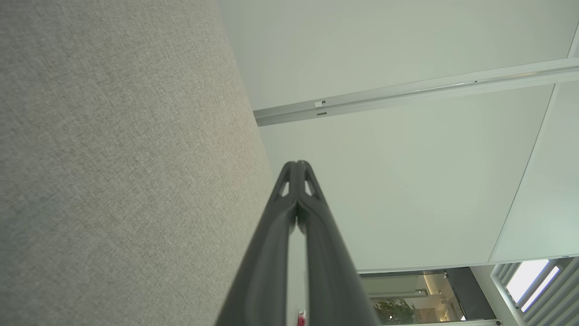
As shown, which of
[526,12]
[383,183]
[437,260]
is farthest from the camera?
[437,260]

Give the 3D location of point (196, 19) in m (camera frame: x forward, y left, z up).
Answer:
(0.271, 0.118, 0.169)

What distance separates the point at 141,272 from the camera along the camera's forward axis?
0.16 meters

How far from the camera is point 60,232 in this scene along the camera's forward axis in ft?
0.38

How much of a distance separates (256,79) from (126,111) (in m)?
0.61

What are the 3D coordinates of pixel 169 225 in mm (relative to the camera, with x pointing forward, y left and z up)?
(188, 105, -62)

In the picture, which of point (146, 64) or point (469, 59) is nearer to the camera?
point (146, 64)

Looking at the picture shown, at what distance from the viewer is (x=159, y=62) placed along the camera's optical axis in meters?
0.20

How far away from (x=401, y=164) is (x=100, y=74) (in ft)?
2.97

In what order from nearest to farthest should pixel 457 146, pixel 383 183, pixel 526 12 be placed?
pixel 526 12, pixel 457 146, pixel 383 183

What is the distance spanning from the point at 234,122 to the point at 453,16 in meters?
0.69

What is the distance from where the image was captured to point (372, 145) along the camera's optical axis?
82.9 cm

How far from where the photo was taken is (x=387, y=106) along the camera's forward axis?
746 millimetres

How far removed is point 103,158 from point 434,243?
1311mm

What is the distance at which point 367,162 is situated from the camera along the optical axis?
867 mm

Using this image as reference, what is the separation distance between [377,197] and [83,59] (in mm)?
992

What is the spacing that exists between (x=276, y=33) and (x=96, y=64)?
595mm

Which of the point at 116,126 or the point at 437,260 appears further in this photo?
the point at 437,260

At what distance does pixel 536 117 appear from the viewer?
0.70 metres

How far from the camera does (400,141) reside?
805 millimetres

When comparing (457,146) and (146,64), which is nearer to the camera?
(146,64)

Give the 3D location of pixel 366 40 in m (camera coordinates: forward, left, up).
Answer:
(0.647, -0.225, 0.337)

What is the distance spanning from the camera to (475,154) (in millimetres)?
788
